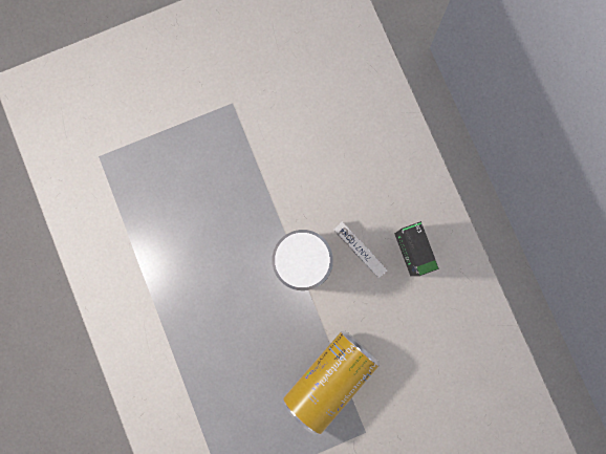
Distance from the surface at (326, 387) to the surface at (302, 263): 16.1cm
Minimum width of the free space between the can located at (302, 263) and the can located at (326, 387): 6.6cm
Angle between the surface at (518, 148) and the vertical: 0°
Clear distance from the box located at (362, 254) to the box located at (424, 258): 2.8cm
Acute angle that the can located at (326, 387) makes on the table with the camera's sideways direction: 48°
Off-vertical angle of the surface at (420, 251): 90°
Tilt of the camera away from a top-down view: 5°
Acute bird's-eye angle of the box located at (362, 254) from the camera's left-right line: 47°
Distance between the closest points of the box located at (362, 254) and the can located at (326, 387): 8.2cm
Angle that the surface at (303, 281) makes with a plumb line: 89°
